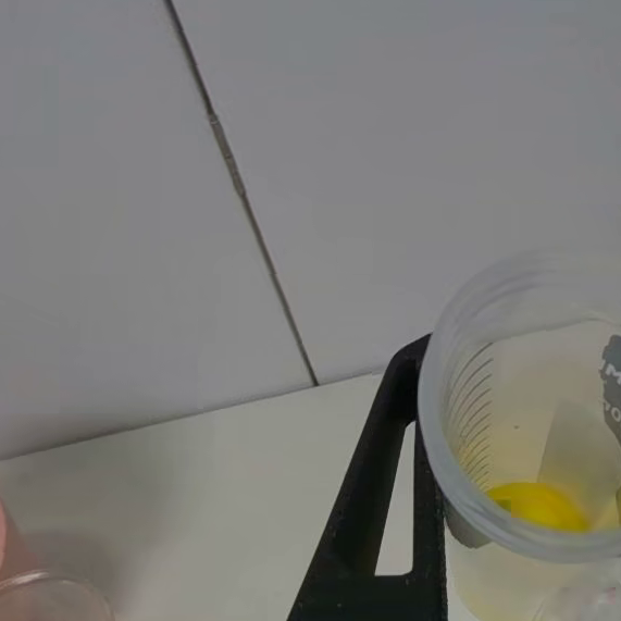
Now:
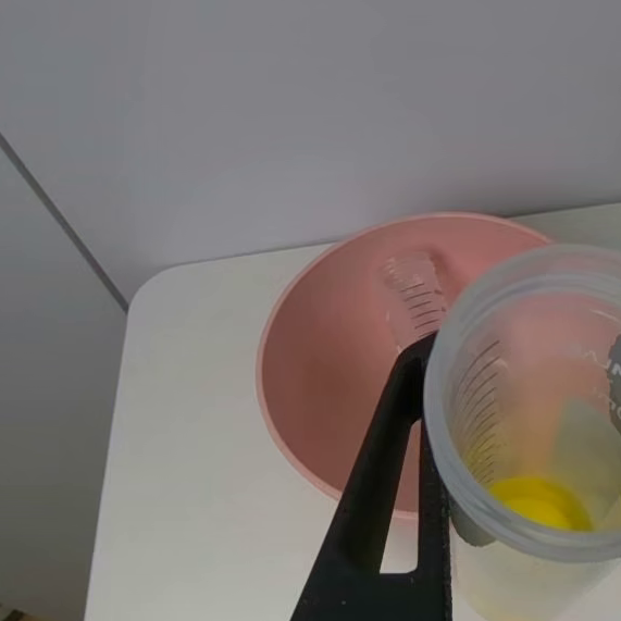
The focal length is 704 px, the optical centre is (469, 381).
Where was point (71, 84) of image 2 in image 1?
out of view
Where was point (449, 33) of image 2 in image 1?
out of view
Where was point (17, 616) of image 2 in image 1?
out of view
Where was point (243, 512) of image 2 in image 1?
out of view
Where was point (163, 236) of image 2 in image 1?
out of view
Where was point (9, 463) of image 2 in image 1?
out of view
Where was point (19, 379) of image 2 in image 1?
out of view
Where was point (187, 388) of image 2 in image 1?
out of view
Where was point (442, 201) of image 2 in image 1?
[4, 439]
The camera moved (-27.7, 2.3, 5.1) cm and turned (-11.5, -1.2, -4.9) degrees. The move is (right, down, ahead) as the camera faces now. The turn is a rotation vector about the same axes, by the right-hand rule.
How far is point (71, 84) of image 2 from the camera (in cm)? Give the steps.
Same point in image 1: out of view, so can't triangulate
Estimated depth ≈ 31.1 cm
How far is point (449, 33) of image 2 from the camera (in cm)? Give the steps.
Same point in image 1: out of view, so can't triangulate
Estimated depth ≈ 31.9 cm
